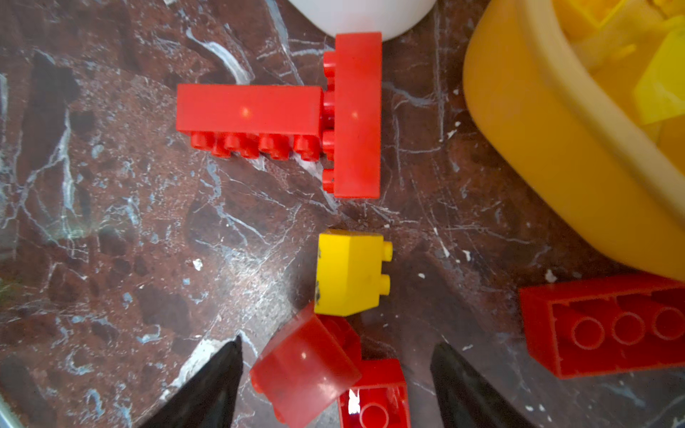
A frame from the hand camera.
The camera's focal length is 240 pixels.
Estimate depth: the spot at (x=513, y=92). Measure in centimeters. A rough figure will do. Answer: 8 centimeters
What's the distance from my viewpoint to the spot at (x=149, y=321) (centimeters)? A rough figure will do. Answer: 14 centimeters
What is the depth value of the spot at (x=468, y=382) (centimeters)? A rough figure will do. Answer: 7 centimeters
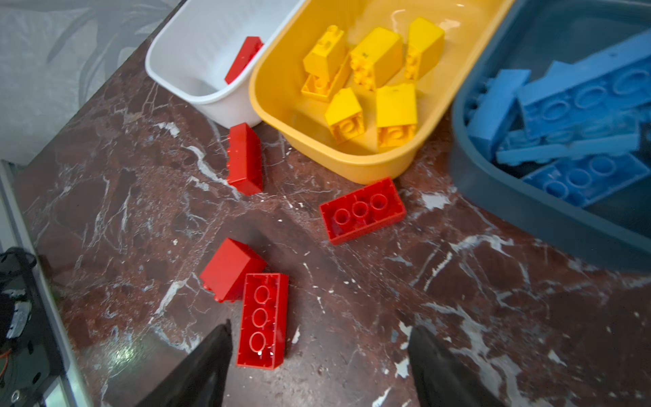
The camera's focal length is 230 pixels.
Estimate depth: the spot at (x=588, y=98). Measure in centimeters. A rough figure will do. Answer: 15 centimeters
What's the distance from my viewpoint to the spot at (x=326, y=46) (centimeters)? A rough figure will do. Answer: 21 centimeters
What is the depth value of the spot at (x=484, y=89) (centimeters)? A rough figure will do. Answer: 19 centimeters
